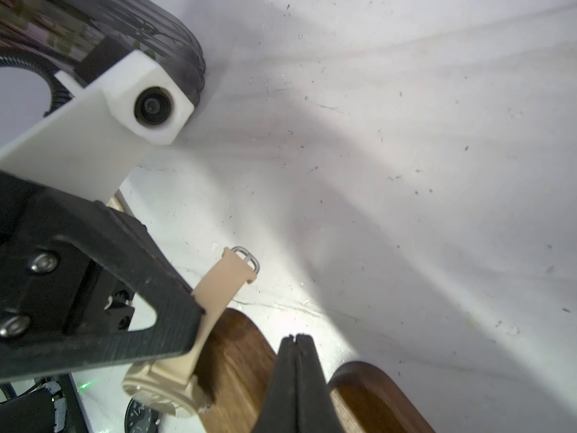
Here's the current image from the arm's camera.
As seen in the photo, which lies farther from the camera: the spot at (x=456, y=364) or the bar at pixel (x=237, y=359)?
The spot at (x=456, y=364), it's more distant.
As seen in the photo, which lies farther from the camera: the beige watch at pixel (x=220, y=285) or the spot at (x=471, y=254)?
The spot at (x=471, y=254), it's more distant.
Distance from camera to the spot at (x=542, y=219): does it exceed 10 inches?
No
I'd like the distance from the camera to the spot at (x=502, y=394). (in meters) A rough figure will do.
Close to 0.12 meters.
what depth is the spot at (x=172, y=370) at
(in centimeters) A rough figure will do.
Around 9 centimeters.
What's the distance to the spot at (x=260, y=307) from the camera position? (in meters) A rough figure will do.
Its depth is about 0.20 meters.
